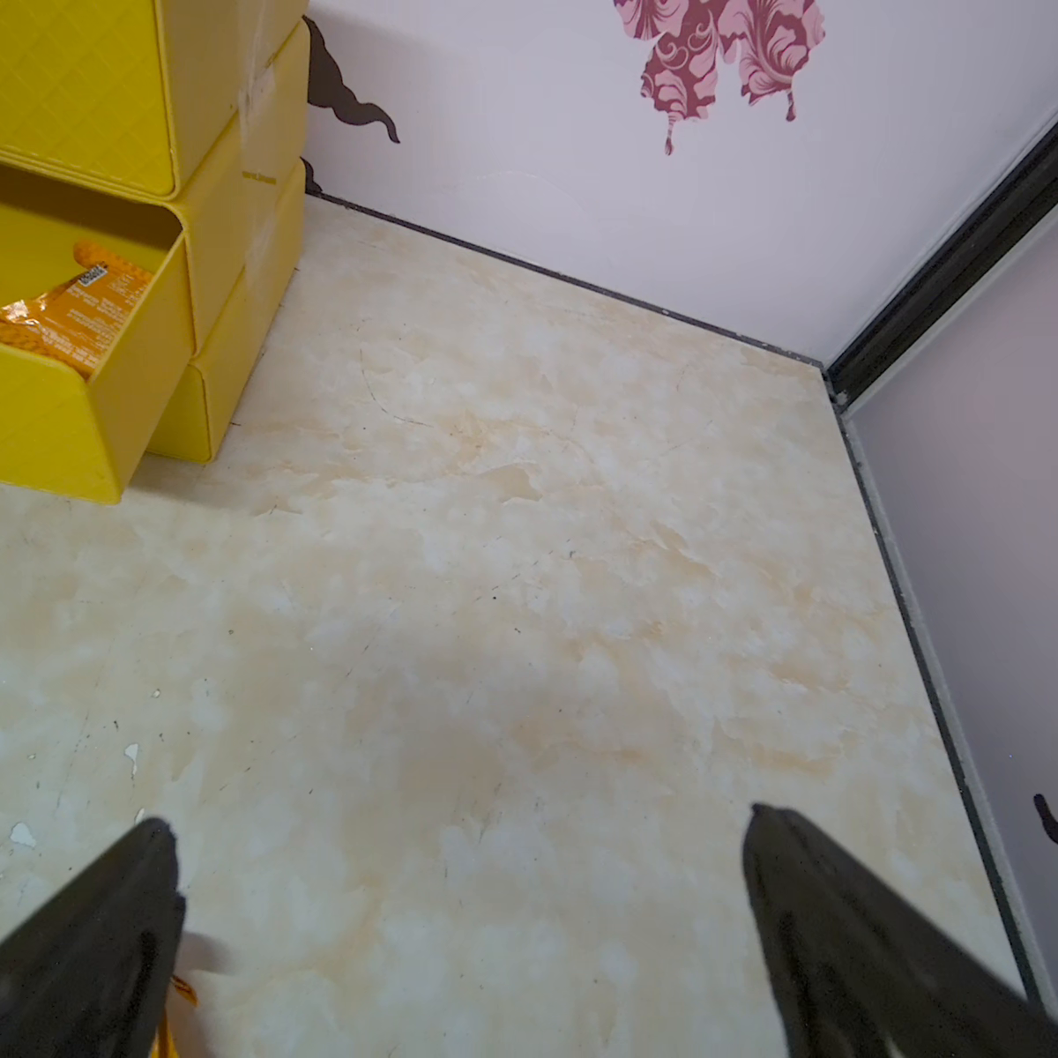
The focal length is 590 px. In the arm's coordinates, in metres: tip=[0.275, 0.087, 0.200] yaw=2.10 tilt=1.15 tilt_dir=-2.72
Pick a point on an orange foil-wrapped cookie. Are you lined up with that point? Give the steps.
Orange foil-wrapped cookie: at (66, 324)
Spot straight below the gripper: (362, 951)
Error right in the picture ≈ -0.158 m
Error up in the picture ≈ 0.194 m
Picture right, in the arm's axes = (cos(yaw), sin(yaw)) = (cos(2.10), sin(2.10)) = (-0.505, 0.863)
Picture up, in the arm's axes = (-sin(yaw), cos(yaw)) = (-0.863, -0.505)
Move = error right * picture right + error up * picture up = -0.158 * (-0.505, 0.863) + 0.194 * (-0.863, -0.505) = (-0.088, -0.234) m
New position = tip + move = (0.275, 0.087) + (-0.088, -0.234) = (0.187, -0.147) m
Length of the move = sqrt((-0.088)^2 + (-0.234)^2) = 0.250 m
Lined up (within 0.02 m)? 0.250 >= 0.02, so no
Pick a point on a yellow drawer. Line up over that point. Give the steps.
Yellow drawer: at (219, 372)
Spot straight below the gripper: (362, 951)
Error right in the picture ≈ -0.108 m
Error up in the picture ≈ 0.229 m
Picture right, in the arm's axes = (cos(yaw), sin(yaw)) = (cos(2.10), sin(2.10)) = (-0.505, 0.863)
Picture up, in the arm's axes = (-sin(yaw), cos(yaw)) = (-0.863, -0.505)
Move = error right * picture right + error up * picture up = -0.108 * (-0.505, 0.863) + 0.229 * (-0.863, -0.505) = (-0.143, -0.209) m
New position = tip + move = (0.275, 0.087) + (-0.143, -0.209) = (0.132, -0.122) m
Length of the move = sqrt((-0.143)^2 + (-0.209)^2) = 0.253 m
Lined up before the move (within 0.02 m)? 0.253 >= 0.02, so no
